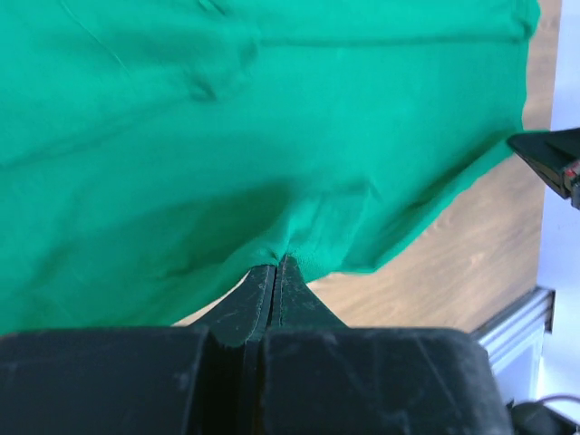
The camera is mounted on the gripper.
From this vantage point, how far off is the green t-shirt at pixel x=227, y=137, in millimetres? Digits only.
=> 261
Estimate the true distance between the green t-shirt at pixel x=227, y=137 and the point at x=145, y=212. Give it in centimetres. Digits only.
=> 7.9
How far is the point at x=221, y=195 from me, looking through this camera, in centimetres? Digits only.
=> 26.8
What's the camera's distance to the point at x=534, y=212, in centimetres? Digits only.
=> 55.4
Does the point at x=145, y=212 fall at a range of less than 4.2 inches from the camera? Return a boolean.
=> False
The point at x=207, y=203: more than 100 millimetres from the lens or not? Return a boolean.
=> True
